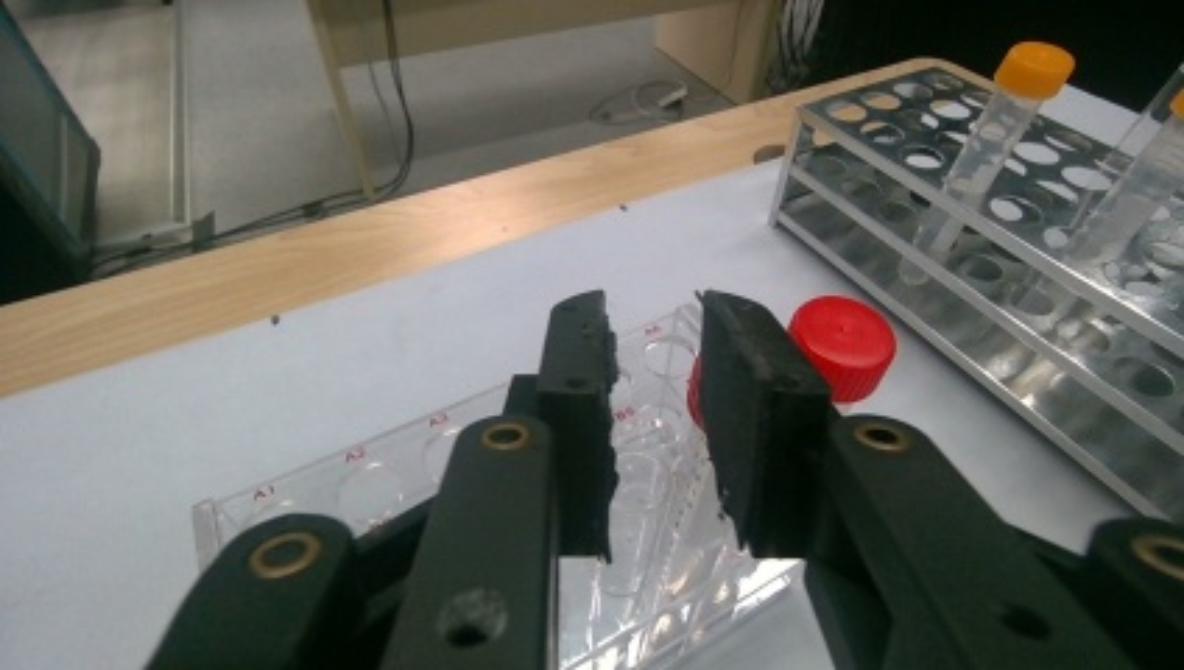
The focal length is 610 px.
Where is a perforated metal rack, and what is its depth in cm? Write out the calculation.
Location: (1059, 328)
Endpoints: (956, 359), (1100, 174)
Span in the image = √((1100 - 956)² + (359 - 174)²) = 234 px
Physical span ≈ 9.6 cm
Depth = focal length × physical span / span in the image = 610 × 9.6 / 234 = 25.0 cm
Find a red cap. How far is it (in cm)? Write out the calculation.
Location: (841, 330)
Endpoints: (820, 300), (875, 384)
Span in the image = √((875 - 820)² + (384 - 300)²) = 100 px
Physical span ≈ 2.0 cm
Depth = focal length × physical span / span in the image = 610 × 2.0 / 100 = 12.2 cm
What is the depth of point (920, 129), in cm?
28.5
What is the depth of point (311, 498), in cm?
15.6
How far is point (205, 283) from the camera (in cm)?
34.7
